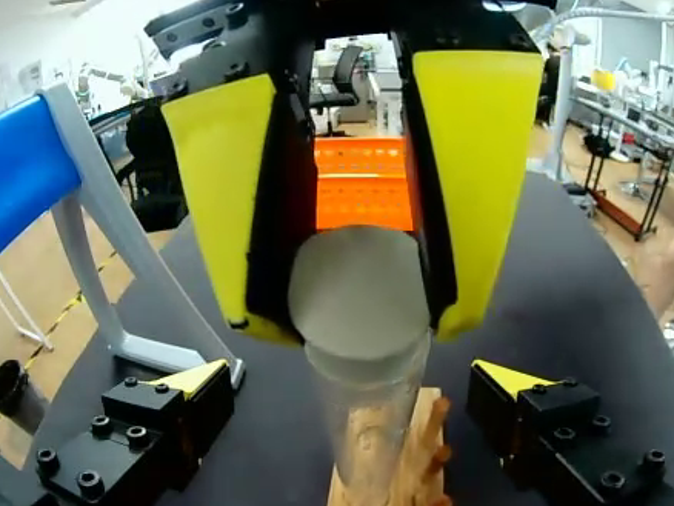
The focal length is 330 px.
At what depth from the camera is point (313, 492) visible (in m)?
0.191

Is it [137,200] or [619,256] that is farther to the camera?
[619,256]

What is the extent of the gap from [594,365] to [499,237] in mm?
300

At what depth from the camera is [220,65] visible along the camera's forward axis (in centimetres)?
7.5

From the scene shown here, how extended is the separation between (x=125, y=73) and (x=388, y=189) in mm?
2664

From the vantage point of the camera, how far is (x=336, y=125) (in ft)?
11.496

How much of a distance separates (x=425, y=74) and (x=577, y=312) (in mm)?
356

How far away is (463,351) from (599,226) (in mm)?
2186

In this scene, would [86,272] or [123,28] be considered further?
[123,28]

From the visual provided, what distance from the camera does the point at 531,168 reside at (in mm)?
2107

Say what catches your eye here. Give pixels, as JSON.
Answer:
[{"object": "tube", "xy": [363, 322]}]

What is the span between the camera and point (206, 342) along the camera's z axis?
0.241 meters

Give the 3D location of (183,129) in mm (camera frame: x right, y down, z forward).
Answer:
(-41, -32, 76)

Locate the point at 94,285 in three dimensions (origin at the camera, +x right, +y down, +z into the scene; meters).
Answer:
(-0.219, 0.030, 0.235)

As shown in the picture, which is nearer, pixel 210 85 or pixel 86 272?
pixel 210 85

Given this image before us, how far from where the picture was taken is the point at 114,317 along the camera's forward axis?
0.888 ft

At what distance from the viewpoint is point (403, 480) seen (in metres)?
0.179

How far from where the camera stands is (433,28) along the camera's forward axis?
2.58 inches
